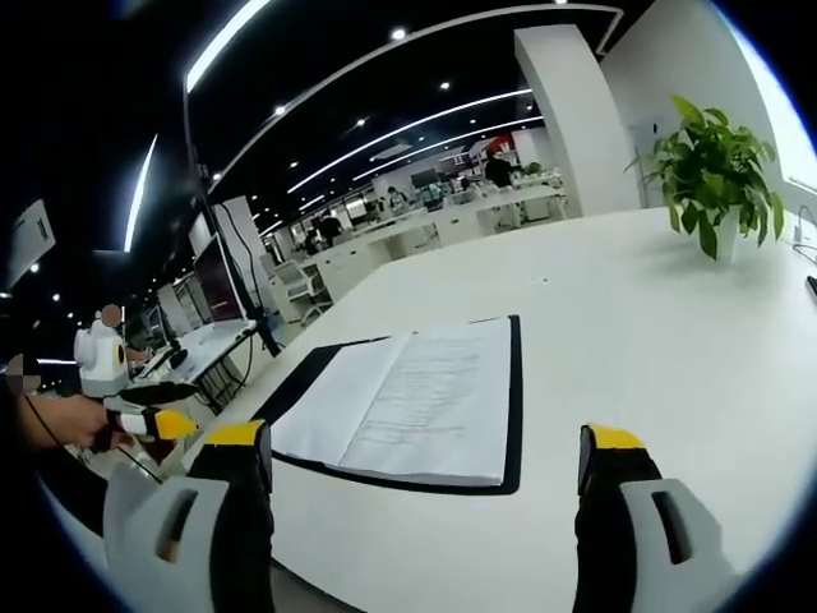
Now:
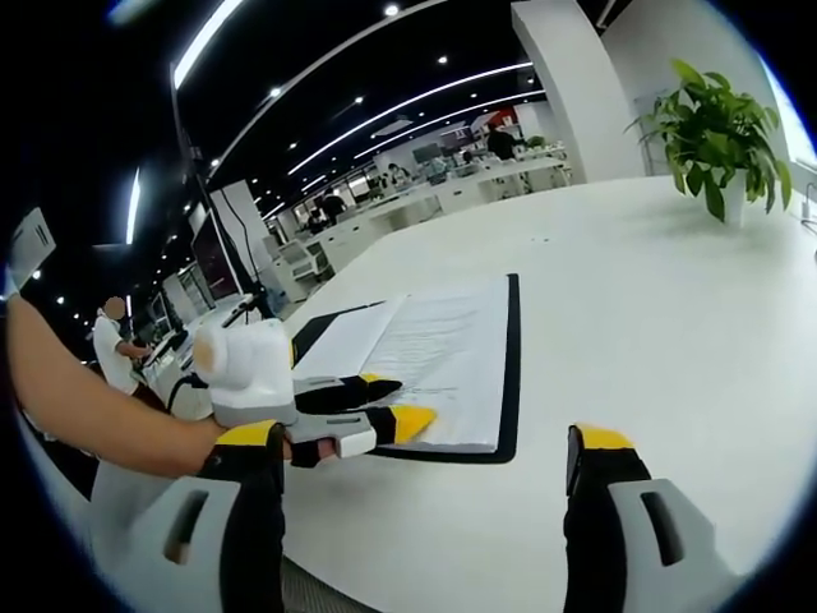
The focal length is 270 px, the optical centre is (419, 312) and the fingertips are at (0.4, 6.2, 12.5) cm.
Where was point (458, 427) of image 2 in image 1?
[466, 462]
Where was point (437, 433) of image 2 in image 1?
[445, 468]
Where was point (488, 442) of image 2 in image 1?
[495, 476]
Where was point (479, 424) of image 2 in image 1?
[485, 460]
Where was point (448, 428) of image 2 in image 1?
[456, 464]
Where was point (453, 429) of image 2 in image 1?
[461, 465]
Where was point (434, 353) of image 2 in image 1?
[441, 392]
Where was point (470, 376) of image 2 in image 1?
[476, 415]
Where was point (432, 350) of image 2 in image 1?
[438, 389]
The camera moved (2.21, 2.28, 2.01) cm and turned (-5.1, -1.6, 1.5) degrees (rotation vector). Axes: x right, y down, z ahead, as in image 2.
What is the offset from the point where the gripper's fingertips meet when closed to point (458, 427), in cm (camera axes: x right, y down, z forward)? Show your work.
Match in image 1: (466, 462)
Lens distortion: too large to triangulate
Depth ≈ 21.3 cm
Right of the camera ≈ 3.4 cm
Down from the camera ≈ 9.8 cm
Offset = (right, down, depth) - fingertips = (3.4, 9.8, 21.3) - (0.4, 6.2, 12.5) = (3.0, 3.6, 8.8) cm
Between the fingers? no
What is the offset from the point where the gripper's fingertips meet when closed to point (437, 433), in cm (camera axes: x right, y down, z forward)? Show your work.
Match in image 1: (445, 468)
Lens distortion: too large to triangulate
Depth ≈ 21.6 cm
Right of the camera ≈ 1.6 cm
Down from the camera ≈ 10.5 cm
Offset = (right, down, depth) - fingertips = (1.6, 10.5, 21.6) - (0.4, 6.2, 12.5) = (1.2, 4.3, 9.1) cm
Between the fingers? no
